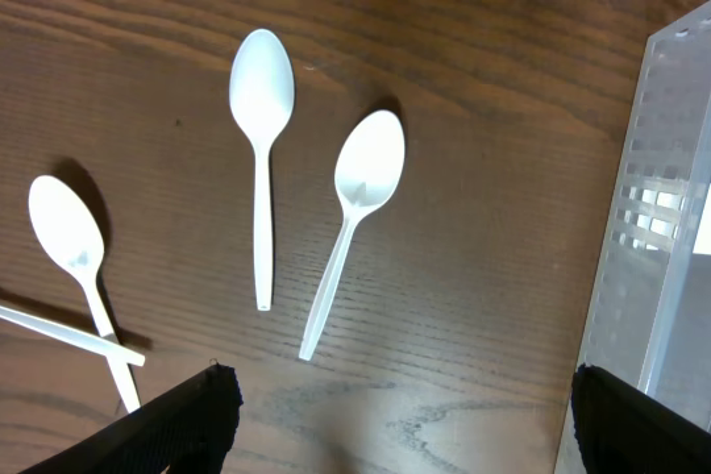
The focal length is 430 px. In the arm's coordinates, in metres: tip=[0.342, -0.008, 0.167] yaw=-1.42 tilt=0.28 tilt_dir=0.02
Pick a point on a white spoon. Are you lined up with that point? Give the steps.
White spoon: pixel (69, 235)
Spot straight below the gripper: (389, 240)
Gap right in the picture ≈ -0.193 m
Gap up in the picture ≈ 0.005 m
Picture right, in the arm's axes = (cos(yaw), sin(yaw)) = (cos(-1.42), sin(-1.42)) = (0.150, -0.989)
Picture up, in the arm's axes = (-sin(yaw), cos(yaw)) = (0.989, 0.150)
Move = gap right × picture right + gap up × picture up = -0.193 × (0.150, -0.989) + 0.005 × (0.989, 0.150) = (-0.024, 0.192) m
Goal = tip + move = (0.342, -0.008) + (-0.024, 0.192) = (0.318, 0.184) m
Length of the move = √((-0.024)² + 0.192²) = 0.193 m
Lined up (within 0.02 m)? 0.193 ≥ 0.02, so no
